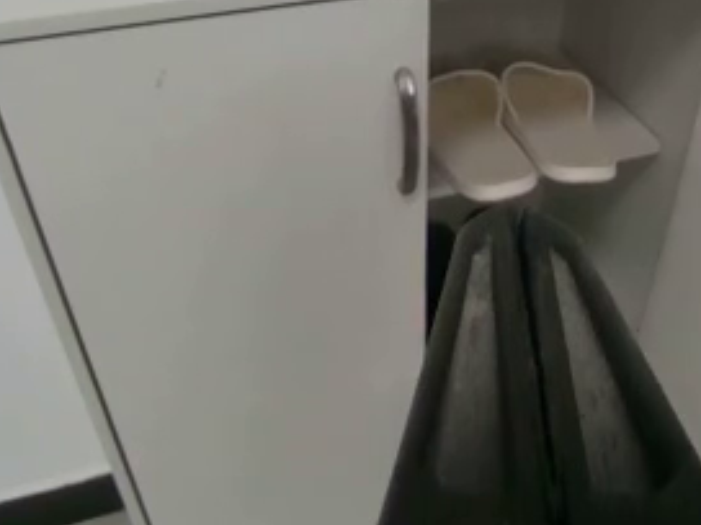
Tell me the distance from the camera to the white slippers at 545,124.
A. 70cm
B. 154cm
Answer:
A
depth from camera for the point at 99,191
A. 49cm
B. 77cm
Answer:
A
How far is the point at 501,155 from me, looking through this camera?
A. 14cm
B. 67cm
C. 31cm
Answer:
B
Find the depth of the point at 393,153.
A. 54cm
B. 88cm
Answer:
A
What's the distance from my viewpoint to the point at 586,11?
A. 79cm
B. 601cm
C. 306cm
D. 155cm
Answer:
A
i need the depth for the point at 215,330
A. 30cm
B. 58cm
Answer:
B
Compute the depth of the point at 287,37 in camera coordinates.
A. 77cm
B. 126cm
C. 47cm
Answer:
C
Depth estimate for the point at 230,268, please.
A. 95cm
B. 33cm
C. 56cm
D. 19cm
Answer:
C
